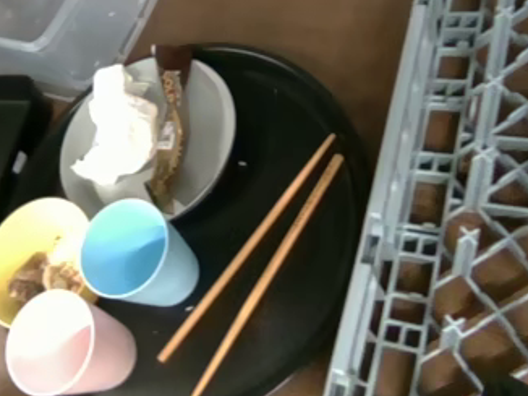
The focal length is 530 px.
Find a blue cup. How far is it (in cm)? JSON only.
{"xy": [133, 263], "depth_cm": 43.7}
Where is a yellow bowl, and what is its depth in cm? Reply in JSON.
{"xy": [46, 224], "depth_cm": 50.1}
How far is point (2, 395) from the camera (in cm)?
48.5
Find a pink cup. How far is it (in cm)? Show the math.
Position in the image: (57, 351)
Endpoints: (7, 344), (133, 344)
Apparent size = 133 - 7 = 126 px
Physical size: about 9.8 cm
Depth = focal length * physical size / apparent size = 530 * 9.8 / 126 = 41.2 cm
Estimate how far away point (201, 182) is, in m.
0.48
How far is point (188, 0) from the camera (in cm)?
59.1
